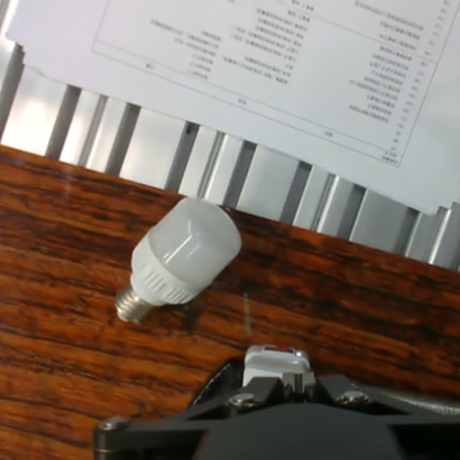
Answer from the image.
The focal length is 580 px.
the light bulb width: 2 inches
